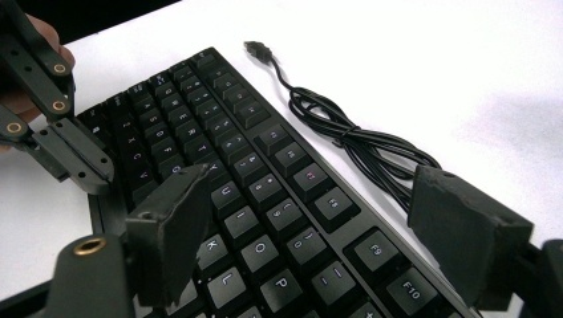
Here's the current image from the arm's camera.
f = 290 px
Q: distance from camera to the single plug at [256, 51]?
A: ~26.1 cm.
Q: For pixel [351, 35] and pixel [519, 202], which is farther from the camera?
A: Pixel [351, 35].
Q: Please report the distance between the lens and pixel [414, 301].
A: ~10.5 cm.
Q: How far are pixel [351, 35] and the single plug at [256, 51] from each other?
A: ~8.8 cm.
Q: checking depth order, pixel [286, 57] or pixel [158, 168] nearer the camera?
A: Pixel [158, 168].
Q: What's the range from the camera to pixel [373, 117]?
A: ~19.7 cm.
